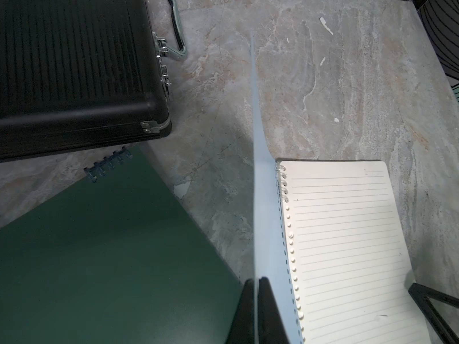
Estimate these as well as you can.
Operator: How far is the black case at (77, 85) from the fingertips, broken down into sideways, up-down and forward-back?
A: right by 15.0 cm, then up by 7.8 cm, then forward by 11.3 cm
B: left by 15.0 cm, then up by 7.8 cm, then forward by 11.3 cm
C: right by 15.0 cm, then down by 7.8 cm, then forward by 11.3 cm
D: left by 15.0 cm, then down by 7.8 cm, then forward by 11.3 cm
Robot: B
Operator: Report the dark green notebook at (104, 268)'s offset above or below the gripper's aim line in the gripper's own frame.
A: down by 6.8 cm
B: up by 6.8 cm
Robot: A
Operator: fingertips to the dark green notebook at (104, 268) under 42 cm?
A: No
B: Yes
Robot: B
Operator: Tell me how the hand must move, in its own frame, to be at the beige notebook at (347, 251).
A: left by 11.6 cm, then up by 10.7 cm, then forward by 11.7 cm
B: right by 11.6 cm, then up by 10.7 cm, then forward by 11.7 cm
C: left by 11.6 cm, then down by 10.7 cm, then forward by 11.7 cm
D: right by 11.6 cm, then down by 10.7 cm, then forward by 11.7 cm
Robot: D
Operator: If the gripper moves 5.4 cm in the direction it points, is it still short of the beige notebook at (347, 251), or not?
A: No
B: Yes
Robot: B
